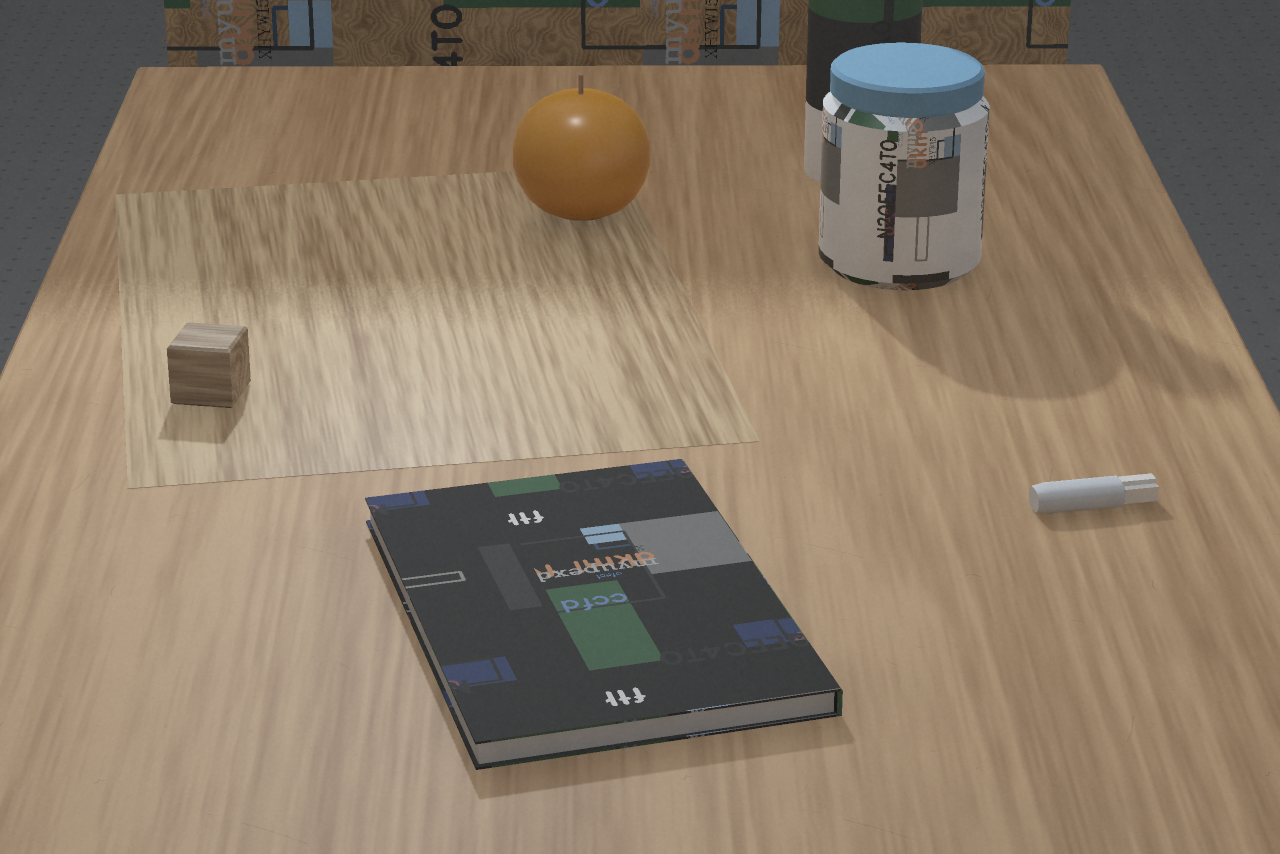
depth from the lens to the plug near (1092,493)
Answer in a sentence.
The depth of the plug near (1092,493) is 1.20 m.
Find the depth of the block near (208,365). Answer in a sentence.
In camera coordinates, the block near (208,365) has a depth of 1.29 m.
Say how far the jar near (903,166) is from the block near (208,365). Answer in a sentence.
The estimated distance from the block near (208,365) to the jar near (903,166) is 0.35 m.
